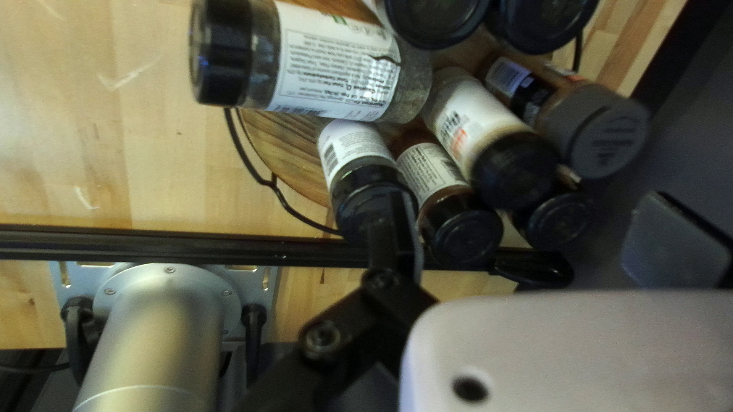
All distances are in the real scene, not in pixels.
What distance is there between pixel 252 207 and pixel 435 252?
0.579ft

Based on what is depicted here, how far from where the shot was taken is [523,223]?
0.238 meters

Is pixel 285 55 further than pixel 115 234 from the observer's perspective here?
No

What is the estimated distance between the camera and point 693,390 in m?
0.062

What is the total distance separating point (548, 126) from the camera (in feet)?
0.683

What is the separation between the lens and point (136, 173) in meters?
0.310

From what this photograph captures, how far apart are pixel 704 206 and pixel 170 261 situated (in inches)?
21.90

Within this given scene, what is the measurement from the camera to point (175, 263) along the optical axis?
361mm

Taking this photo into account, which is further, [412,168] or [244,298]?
[244,298]

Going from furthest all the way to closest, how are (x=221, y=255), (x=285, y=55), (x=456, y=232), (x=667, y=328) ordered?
(x=221, y=255) > (x=456, y=232) > (x=285, y=55) > (x=667, y=328)

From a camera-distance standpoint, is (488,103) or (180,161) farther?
(180,161)

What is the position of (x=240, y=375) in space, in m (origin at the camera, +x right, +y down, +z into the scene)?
(-0.134, 0.198, 0.451)

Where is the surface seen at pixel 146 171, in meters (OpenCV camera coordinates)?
(-0.165, -0.022, 0.310)

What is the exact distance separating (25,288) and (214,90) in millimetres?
304

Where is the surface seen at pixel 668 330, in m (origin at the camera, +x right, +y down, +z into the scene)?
(0.055, 0.023, 0.072)

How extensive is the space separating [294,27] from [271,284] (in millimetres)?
269

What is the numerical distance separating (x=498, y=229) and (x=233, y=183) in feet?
0.691

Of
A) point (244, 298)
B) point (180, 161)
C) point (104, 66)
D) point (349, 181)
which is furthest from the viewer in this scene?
point (244, 298)

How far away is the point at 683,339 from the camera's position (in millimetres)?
70

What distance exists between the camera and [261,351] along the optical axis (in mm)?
456

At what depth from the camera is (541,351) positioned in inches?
2.70

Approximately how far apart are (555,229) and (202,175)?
25.8 centimetres

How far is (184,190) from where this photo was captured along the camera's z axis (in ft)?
1.070
